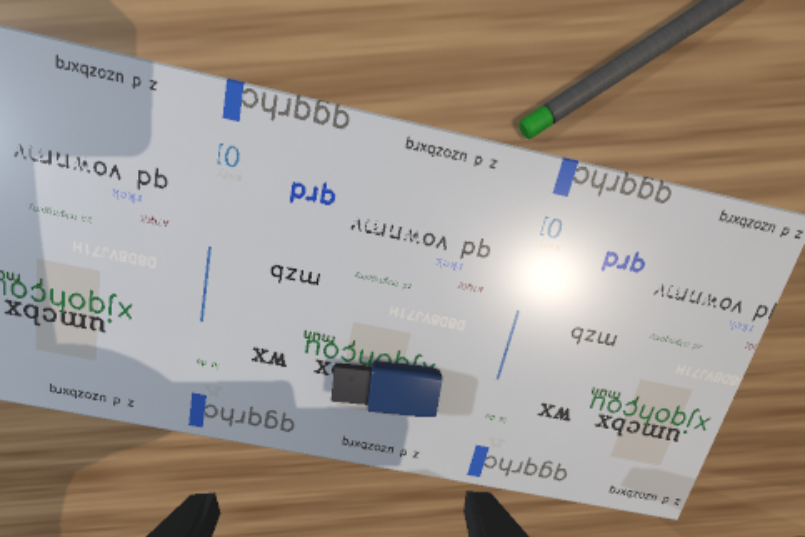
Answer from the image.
Q: can u tell if the plug at [389, 387] is left or right of gripper
A: right
Q: can u tell if the surface at [584, 117] is left or right of gripper
A: right
Q: can u tell if the pen at [624, 65] is left or right of gripper
A: right
Q: can u tell if the surface at [14, 424] is left or right of gripper
A: left
Q: can u tell if the surface at [287, 481] is left or right of gripper
A: left
Q: Robot self-check: advance 3 cm in gripper direction; still short of the box at [340, 254]? (yes/no)
A: yes
Q: What forward advance puts the fingertips level with the pen at [624, 65]?
A: 12.9 cm
